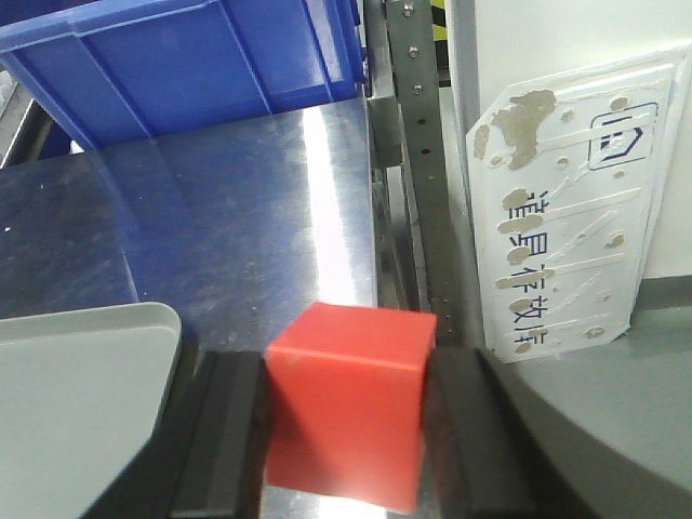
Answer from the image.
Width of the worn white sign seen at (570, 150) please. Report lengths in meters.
0.30 m
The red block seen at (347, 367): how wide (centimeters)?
3 cm
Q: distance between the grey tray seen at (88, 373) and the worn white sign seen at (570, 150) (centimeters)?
70 cm
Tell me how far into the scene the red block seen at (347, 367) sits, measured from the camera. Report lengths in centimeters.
11 cm
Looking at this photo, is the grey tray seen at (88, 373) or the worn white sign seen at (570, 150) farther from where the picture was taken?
The worn white sign
